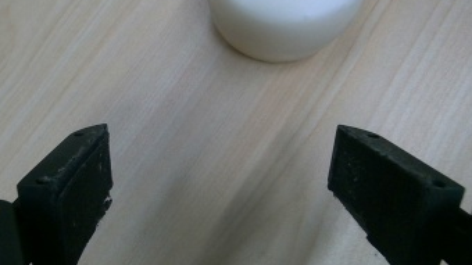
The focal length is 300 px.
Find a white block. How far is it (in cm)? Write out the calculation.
Position in the image: (289, 3)
Edges: (211, 9), (357, 9)
Size in the image = 357 - 211 = 146 px
Actual size ~ 5.7 cm
Depth = focal length * actual size / size in the image = 300 * 5.7 / 146 = 11.7 cm
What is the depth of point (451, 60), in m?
0.14
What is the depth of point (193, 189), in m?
0.13
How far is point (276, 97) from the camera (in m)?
0.14
